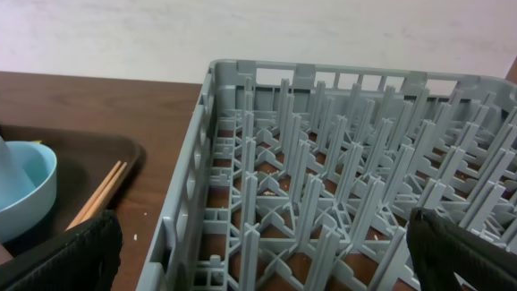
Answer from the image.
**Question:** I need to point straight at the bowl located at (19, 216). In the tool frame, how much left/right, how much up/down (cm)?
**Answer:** left 21.2 cm; down 10.5 cm

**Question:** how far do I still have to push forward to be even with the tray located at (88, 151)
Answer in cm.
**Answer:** 26.3 cm

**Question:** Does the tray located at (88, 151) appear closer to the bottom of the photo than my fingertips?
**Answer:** no

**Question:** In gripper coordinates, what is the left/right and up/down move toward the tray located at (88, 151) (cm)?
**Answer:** left 22.8 cm; down 11.6 cm

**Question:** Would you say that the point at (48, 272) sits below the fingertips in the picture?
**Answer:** yes

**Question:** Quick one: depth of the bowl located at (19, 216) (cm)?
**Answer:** 25.5 cm

